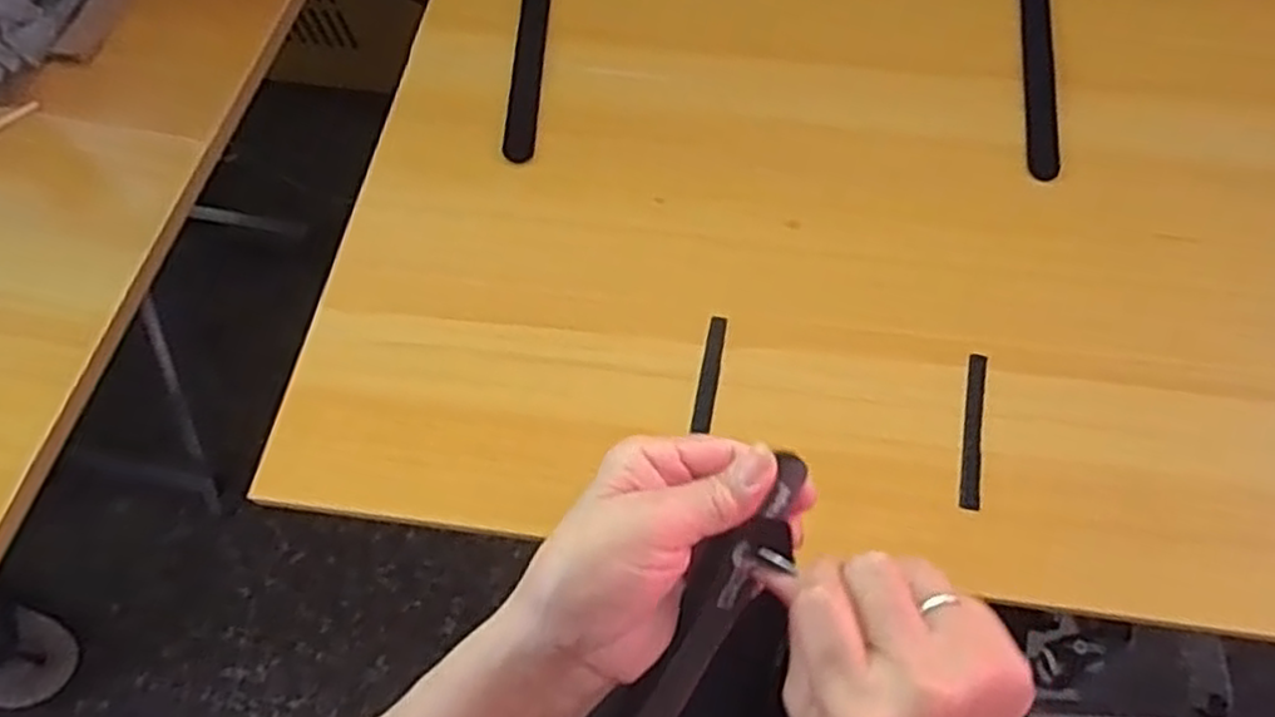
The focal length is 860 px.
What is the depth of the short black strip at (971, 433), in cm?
44.3
